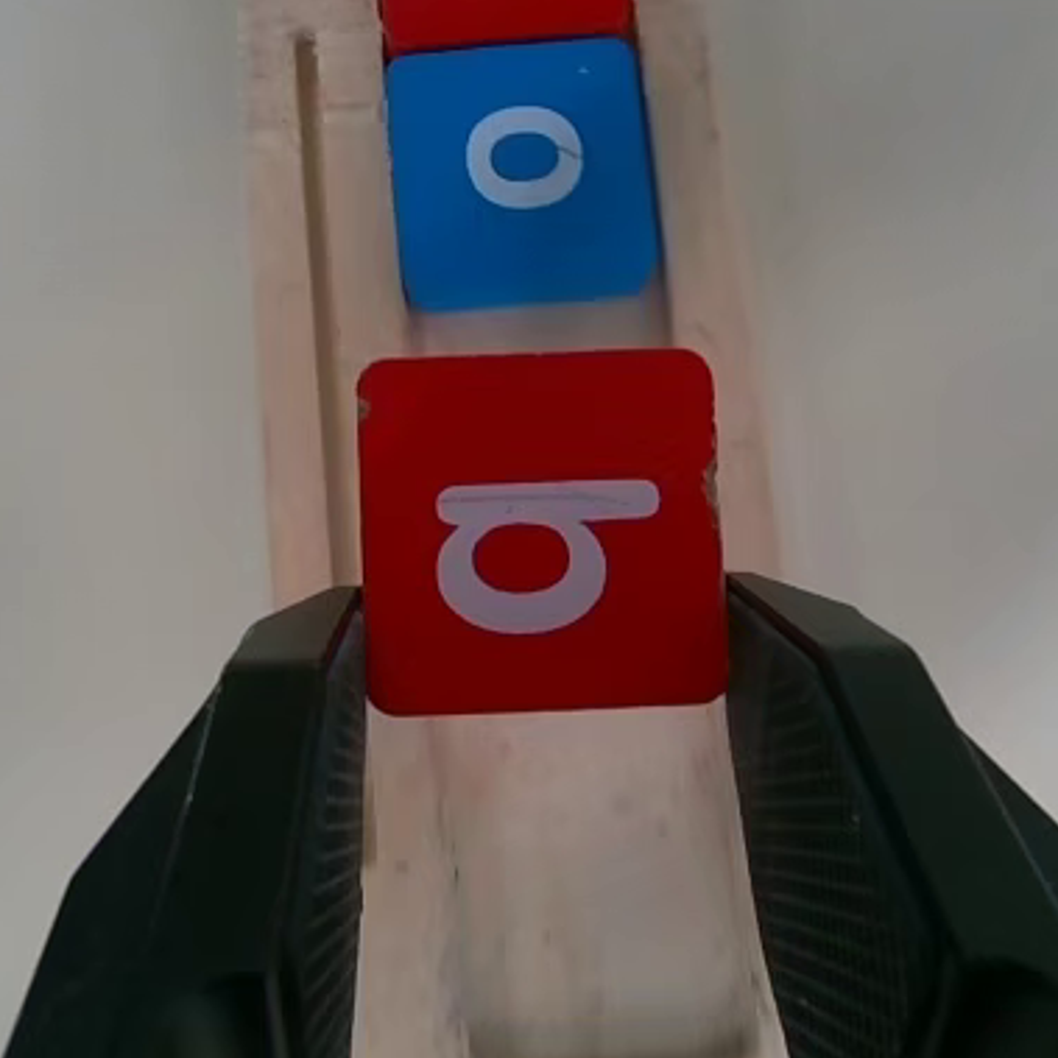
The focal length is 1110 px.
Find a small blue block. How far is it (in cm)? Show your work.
Location: (520, 140)
Edge pixels: (511, 45), (534, 301)
Span in the image = sqrt((534 - 511)^2 + (301 - 45)^2) = 257 px
Real span ≈ 3.2 cm
Distance from the camera = focal length * real span / span in the image = 1110 * 3.2 / 257 = 13.8 cm
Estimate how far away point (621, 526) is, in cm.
9.7
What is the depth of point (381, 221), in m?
0.136
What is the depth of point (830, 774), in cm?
7.0
